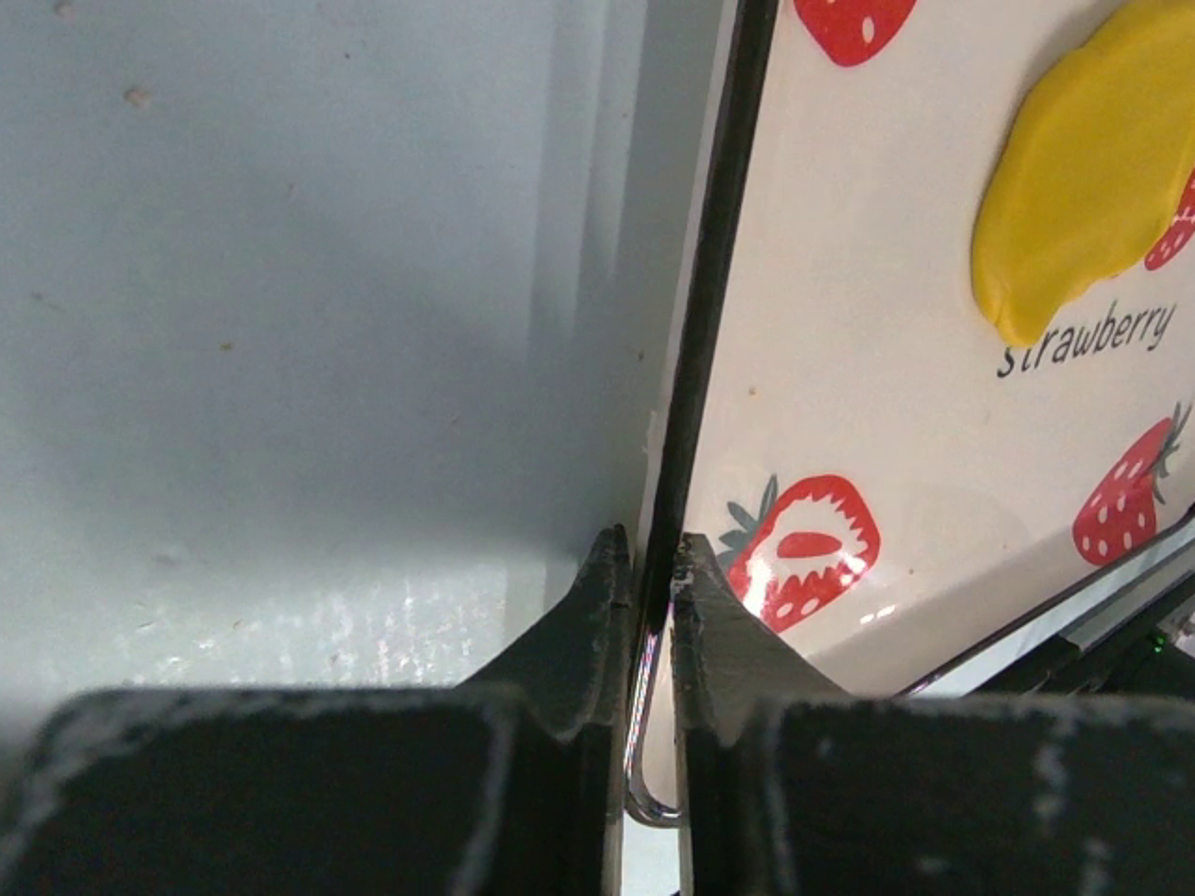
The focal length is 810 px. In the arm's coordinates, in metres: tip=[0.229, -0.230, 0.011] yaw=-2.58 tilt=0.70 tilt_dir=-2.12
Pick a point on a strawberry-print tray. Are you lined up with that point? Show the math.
Strawberry-print tray: at (936, 467)
Spot straight below the gripper: (648, 544)
Error right in the picture ≈ 0.091 m
Error up in the picture ≈ -0.019 m, ignoring height (the point only appears above the landing spot because of the viewpoint)
Picture right, in the arm's axes = (cos(yaw), sin(yaw)) = (cos(-2.58), sin(-2.58)) = (-0.846, -0.533)
Picture up, in the arm's axes = (-sin(yaw), cos(yaw)) = (0.533, -0.846)
Move = error right × picture right + error up × picture up = 0.091 × (-0.846, -0.533) + (-0.019) × (0.533, -0.846) = (-0.087, -0.032) m
Goal = tip + move = (0.229, -0.230) + (-0.087, -0.032) = (0.142, -0.262) m
Distance to move = √((-0.087)² + (-0.032)²) = 0.093 m
Lined up (within 0.02 m)? 0.093 ≥ 0.02, so no
